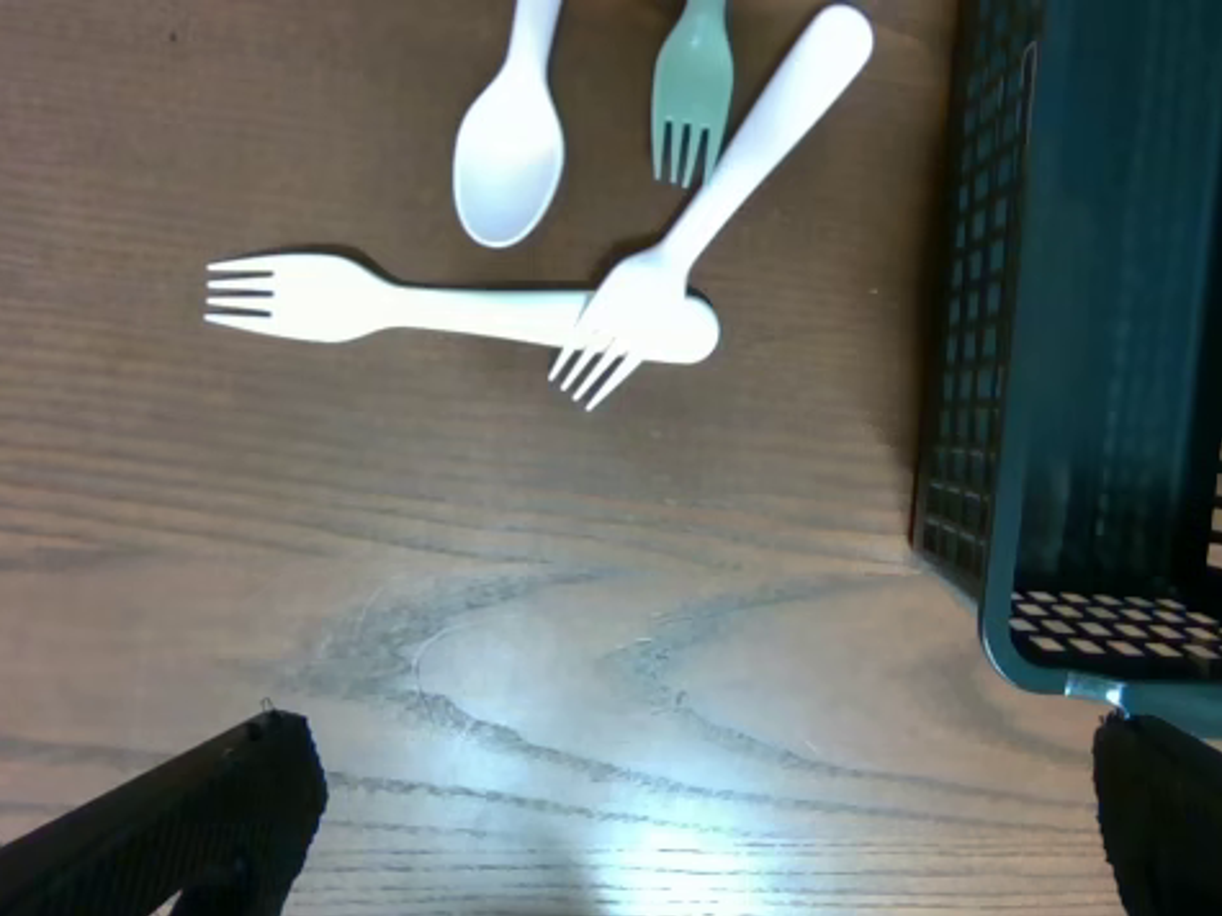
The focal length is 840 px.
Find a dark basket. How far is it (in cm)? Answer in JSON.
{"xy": [1220, 150], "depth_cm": 29.7}
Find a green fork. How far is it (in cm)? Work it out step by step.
Pixel: (695, 55)
Endpoints: (653, 89), (730, 96)
Size in the image = √((730 - 653)² + (96 - 89)²) = 77 px
Actual size ≈ 2.5 cm
Distance = focal length × actual size / size in the image = 840 × 2.5 / 77 = 27.3 cm
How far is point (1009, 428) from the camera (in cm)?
20.9
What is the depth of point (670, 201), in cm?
27.6
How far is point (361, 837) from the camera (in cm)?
27.7
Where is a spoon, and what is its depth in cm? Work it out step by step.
Pixel: (513, 142)
Endpoints: (461, 123), (559, 123)
Size in the image = 559 - 461 = 98 px
Actual size ≈ 3.0 cm
Distance = focal length × actual size / size in the image = 840 × 3.0 / 98 = 25.7 cm
